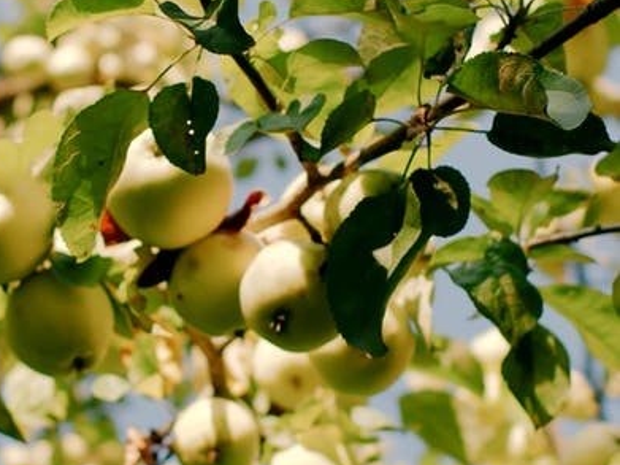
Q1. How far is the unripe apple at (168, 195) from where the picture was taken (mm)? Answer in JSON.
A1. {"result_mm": 1052}

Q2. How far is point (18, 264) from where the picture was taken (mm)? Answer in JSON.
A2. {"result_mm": 1106}

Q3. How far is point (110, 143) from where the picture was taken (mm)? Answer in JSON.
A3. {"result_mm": 983}

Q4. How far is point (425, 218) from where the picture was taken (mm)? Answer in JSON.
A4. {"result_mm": 918}

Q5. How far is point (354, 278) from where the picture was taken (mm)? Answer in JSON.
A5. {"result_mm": 919}

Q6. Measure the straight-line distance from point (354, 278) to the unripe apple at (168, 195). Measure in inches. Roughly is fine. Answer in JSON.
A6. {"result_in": 7}

